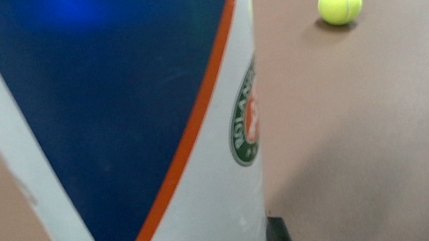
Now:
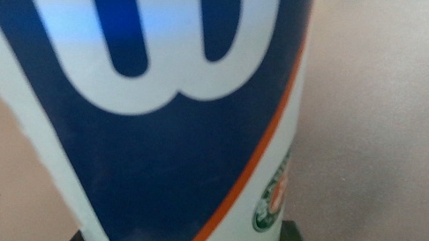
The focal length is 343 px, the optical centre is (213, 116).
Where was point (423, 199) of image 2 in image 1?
out of view
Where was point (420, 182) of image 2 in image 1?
out of view
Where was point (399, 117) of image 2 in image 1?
[428, 192]
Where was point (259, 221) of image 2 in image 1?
on the gripper
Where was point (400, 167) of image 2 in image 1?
out of view
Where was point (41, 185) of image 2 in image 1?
out of view
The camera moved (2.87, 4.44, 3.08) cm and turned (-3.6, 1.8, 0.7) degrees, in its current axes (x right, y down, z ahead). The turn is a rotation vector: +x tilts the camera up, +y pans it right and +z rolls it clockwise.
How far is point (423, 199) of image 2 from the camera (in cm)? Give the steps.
Same point in image 1: out of view, so can't triangulate
Depth by eye ~ 22.2 cm
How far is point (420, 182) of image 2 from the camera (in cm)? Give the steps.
Same point in image 1: out of view, so can't triangulate
Depth by eye ~ 23.2 cm
